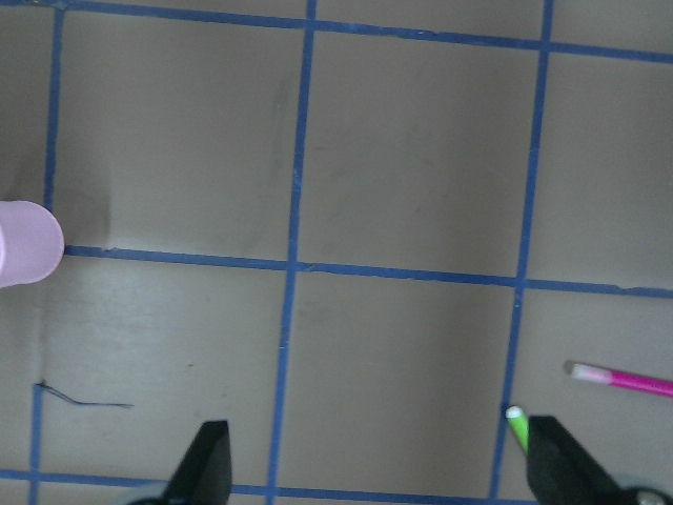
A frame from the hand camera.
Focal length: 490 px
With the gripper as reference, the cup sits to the left.
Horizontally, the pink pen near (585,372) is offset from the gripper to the right.
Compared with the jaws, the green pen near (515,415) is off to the right.
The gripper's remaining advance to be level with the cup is 280 millimeters.
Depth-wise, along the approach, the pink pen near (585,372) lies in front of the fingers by 344 millimeters.
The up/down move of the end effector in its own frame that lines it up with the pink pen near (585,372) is 107 millimeters down.
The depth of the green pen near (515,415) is 509 millimeters.
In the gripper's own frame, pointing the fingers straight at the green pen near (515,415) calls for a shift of 171 millimeters to the right and 149 millimeters down.
